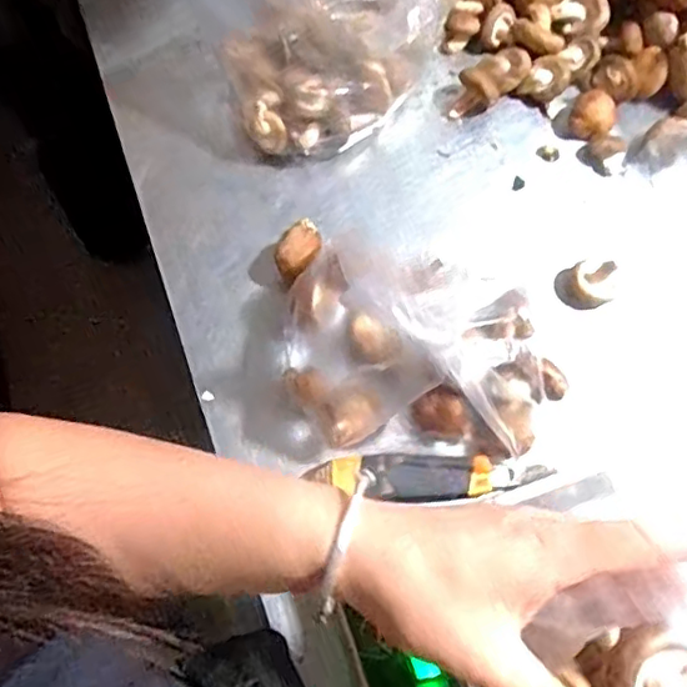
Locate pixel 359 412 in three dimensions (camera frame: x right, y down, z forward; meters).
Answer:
(0.012, 0.053, 0.534)

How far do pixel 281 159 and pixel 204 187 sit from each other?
0.08 metres

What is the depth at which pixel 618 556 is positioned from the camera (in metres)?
0.26

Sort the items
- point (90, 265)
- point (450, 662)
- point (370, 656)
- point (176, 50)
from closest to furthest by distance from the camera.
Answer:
point (450, 662), point (370, 656), point (176, 50), point (90, 265)

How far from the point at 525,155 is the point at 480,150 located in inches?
1.65

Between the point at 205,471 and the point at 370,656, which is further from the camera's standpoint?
the point at 370,656

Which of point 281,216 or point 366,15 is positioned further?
point 281,216

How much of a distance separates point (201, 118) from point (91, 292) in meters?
1.17

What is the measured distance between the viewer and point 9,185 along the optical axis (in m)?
1.45

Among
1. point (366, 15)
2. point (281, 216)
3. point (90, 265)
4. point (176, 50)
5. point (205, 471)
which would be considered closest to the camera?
point (205, 471)

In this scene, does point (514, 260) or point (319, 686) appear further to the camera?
point (514, 260)

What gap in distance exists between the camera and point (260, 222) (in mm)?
643

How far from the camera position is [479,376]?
0.49m

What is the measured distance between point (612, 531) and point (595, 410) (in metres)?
0.34

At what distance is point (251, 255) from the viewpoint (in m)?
0.64

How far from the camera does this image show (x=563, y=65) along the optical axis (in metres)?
0.65

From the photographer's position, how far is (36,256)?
163.8 cm

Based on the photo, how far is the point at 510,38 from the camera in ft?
2.21

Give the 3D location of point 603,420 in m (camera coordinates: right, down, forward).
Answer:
(0.216, 0.064, 0.582)

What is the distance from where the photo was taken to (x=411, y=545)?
0.27 metres

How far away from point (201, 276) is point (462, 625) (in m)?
0.44

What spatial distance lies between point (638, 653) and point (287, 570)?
14.5 cm

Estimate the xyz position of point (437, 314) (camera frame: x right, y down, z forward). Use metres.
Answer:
(0.064, -0.020, 0.475)
